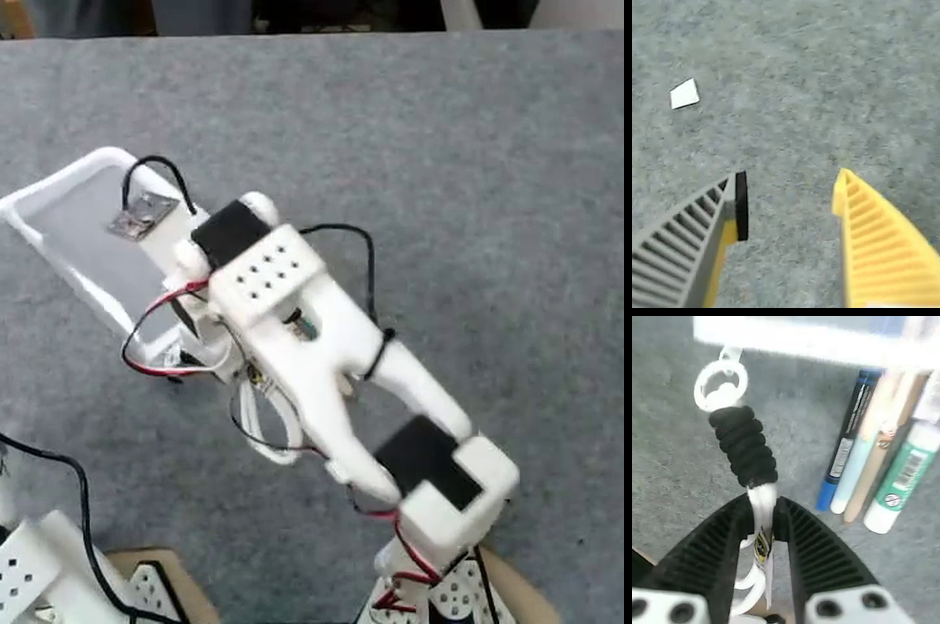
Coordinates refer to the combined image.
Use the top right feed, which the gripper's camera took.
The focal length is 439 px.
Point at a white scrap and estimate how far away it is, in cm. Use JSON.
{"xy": [684, 94], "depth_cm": 22.2}
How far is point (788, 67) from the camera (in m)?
0.21
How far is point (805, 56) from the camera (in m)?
0.21
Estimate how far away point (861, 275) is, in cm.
8.8
